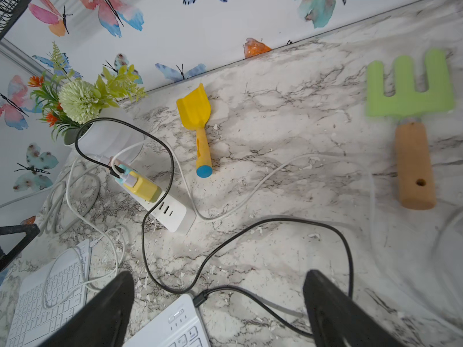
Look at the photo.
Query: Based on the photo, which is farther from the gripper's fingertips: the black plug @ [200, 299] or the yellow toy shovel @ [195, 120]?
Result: yellow toy shovel
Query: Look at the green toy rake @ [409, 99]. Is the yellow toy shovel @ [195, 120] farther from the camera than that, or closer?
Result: farther
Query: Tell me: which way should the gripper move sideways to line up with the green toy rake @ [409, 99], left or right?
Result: right
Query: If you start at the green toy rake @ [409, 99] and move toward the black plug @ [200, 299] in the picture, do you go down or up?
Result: down
